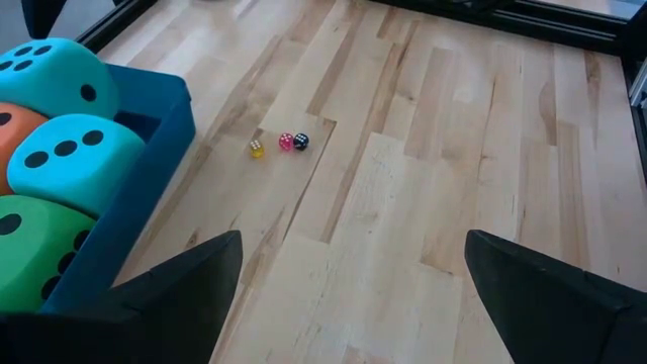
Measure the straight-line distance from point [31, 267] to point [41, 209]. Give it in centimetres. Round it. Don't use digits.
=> Four centimetres.
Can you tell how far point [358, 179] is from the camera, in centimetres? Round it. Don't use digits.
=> Thirty-six centimetres.
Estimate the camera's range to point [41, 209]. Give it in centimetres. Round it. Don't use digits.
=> Twenty-four centimetres.
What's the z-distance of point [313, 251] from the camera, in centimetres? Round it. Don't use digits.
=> Thirty-two centimetres.
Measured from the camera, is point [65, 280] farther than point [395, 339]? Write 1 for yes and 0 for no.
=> 0
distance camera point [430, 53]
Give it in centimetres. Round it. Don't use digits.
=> Forty-nine centimetres.
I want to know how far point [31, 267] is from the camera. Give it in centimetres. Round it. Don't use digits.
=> Twenty-two centimetres.
